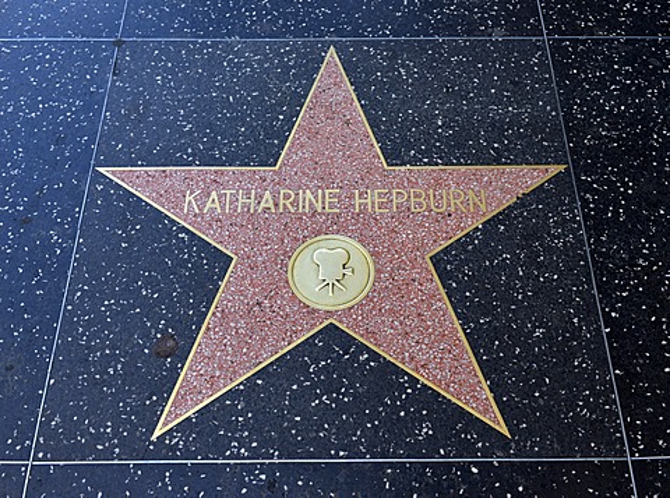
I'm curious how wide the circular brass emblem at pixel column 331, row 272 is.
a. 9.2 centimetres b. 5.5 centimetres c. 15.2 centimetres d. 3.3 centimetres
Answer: c. 15.2 centimetres
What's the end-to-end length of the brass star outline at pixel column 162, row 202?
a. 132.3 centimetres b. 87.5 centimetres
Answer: b. 87.5 centimetres
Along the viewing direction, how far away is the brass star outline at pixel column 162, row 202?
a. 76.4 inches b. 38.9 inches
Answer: a. 76.4 inches
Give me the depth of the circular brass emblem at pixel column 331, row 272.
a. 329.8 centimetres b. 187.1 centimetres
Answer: b. 187.1 centimetres
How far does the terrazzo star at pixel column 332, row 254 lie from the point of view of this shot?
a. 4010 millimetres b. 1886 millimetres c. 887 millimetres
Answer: b. 1886 millimetres
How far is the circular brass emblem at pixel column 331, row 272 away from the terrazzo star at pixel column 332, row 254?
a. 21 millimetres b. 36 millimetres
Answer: b. 36 millimetres
